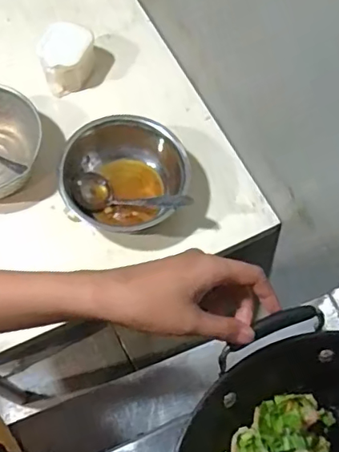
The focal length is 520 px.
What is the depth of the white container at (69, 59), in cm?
86.6
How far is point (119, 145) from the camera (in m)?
0.72
